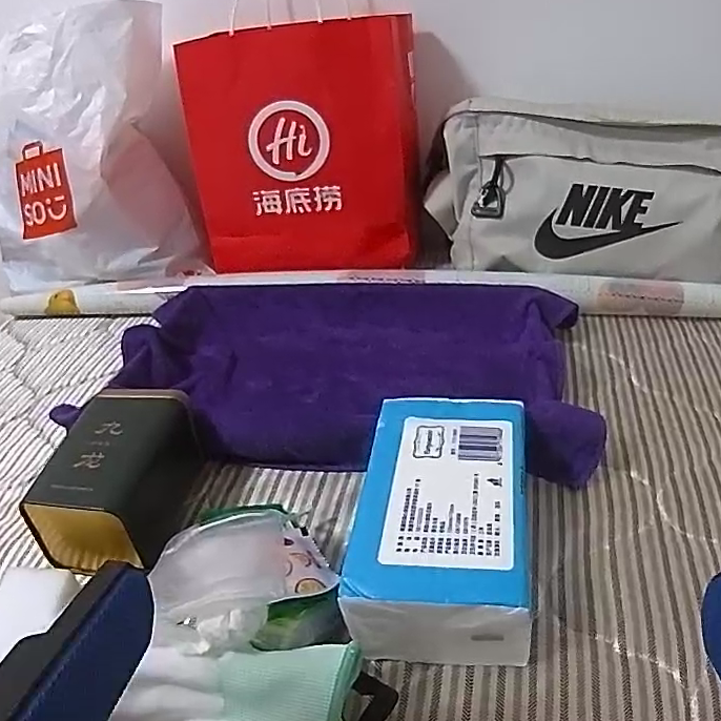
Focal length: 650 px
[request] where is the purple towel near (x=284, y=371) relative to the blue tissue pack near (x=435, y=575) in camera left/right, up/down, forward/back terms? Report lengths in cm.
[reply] 12.4 cm to the left, then 9.8 cm up, then 24.5 cm forward.
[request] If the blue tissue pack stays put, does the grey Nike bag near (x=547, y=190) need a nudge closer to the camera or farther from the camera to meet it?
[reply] Closer.
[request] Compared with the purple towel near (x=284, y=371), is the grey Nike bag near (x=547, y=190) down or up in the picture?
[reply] Up.
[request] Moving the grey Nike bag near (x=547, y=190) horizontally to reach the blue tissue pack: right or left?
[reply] Left.
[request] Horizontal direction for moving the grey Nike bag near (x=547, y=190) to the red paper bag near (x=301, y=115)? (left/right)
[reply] Left.
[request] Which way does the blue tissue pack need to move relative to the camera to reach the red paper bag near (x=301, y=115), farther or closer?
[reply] Farther.
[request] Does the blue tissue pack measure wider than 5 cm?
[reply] Yes.
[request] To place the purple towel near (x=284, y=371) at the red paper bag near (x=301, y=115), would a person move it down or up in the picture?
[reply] Up.
